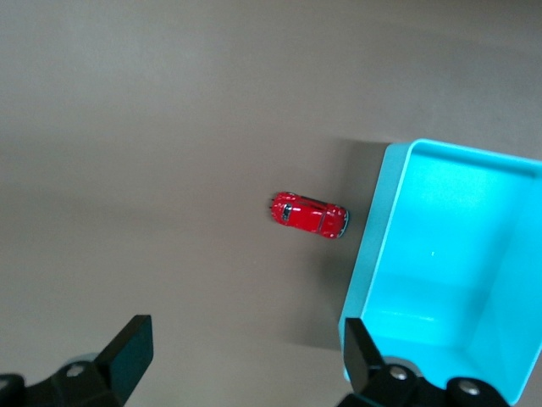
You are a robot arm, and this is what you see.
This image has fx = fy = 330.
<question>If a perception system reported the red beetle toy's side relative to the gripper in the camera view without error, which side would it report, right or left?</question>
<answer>right</answer>
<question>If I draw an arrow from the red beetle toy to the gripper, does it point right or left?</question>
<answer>left</answer>
